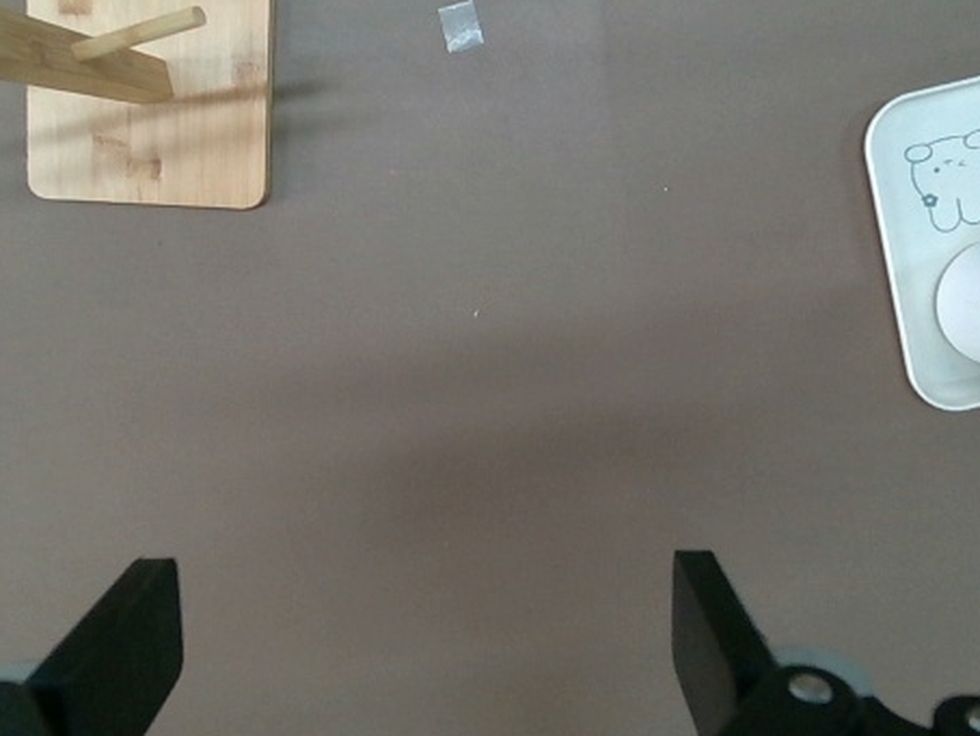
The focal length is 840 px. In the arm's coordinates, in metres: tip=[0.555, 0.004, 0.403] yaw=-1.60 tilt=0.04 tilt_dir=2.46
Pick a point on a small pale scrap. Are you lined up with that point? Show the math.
Small pale scrap: pixel (460, 16)
Spot straight below the gripper: (484, 277)
Error right in the picture ≈ -0.013 m
Error up in the picture ≈ 0.174 m
Picture right, in the arm's axes = (cos(yaw), sin(yaw)) = (cos(-1.60), sin(-1.60)) = (-0.029, -1.000)
Picture up, in the arm's axes = (-sin(yaw), cos(yaw)) = (1.000, -0.029)
Move = error right × picture right + error up × picture up = -0.013 × (-0.029, -1.000) + 0.174 × (1.000, -0.029) = (0.174, 0.008) m
Goal = tip + move = (0.555, 0.004) + (0.174, 0.008) = (0.729, 0.012) m
Distance to move = √(0.174² + 0.008²) = 0.174 m
Lined up (within 0.02 m)? 0.174 ≥ 0.02, so no
